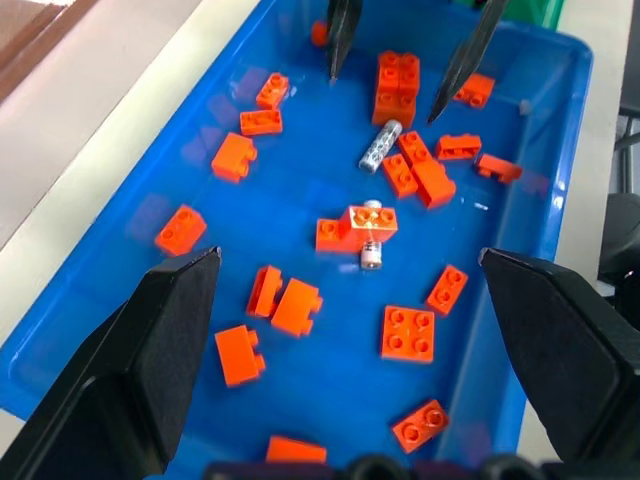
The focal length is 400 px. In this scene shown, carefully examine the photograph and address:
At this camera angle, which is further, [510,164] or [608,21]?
[608,21]

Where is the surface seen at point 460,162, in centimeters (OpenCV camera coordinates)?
(10.7, -6.0, 29.7)

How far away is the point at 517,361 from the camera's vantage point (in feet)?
0.276

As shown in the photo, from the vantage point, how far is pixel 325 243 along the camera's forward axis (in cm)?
25.6

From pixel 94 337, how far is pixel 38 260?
245 millimetres

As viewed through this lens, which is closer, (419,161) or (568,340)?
(568,340)

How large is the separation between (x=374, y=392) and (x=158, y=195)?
0.174 metres

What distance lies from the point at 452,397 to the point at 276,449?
4.04 inches

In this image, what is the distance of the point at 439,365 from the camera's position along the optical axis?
23.7cm

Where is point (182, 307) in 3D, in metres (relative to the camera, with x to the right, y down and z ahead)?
(-0.026, 0.013, 0.076)

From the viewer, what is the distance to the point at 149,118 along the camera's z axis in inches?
12.26

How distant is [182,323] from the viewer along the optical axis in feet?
0.248

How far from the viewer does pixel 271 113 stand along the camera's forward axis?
0.297 meters

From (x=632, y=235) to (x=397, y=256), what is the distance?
0.304 m

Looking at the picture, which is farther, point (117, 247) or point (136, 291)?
point (117, 247)

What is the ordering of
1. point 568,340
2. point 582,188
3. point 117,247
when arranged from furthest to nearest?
point 582,188 → point 117,247 → point 568,340

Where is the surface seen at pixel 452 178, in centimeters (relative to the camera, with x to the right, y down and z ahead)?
(9.9, -4.7, 29.1)

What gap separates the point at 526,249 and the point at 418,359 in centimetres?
8.8

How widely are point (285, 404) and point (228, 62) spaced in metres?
0.218

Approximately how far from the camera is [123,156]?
29.6 cm

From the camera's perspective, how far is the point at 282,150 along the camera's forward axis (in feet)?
0.977

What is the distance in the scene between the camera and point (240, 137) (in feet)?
0.934

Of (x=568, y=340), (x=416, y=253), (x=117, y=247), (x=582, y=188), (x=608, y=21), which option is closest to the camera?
(x=568, y=340)
